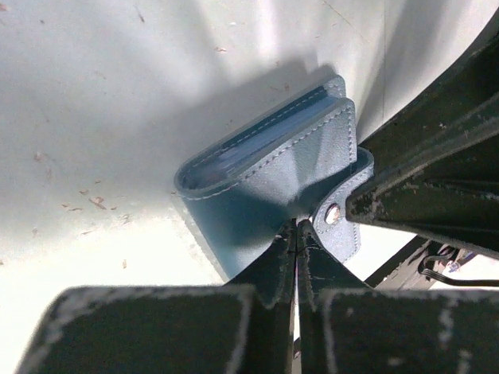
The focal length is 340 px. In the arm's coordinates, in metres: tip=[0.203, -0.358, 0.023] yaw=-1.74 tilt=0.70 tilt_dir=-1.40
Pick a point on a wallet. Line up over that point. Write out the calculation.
Wallet: at (280, 173)
Going straight down, the gripper lands at: (275, 207)
Gap right in the image: about -0.008 m
Gap up in the image: about 0.033 m
Image right, in the arm's axes = (cos(yaw), sin(yaw)) = (cos(-1.74), sin(-1.74)) = (-0.168, -0.986)
Image up, in the arm's axes = (-sin(yaw), cos(yaw)) = (0.986, -0.168)
Move = gap right * image right + gap up * image up = -0.008 * (-0.168, -0.986) + 0.033 * (0.986, -0.168) = (0.034, 0.002) m
Goal = tip + move = (0.203, -0.358) + (0.034, 0.002) = (0.237, -0.356) m
Length of the move = sqrt(0.034^2 + 0.002^2) = 0.034 m
Lined up before the move (within 0.02 m)? 0.034 >= 0.02, so no
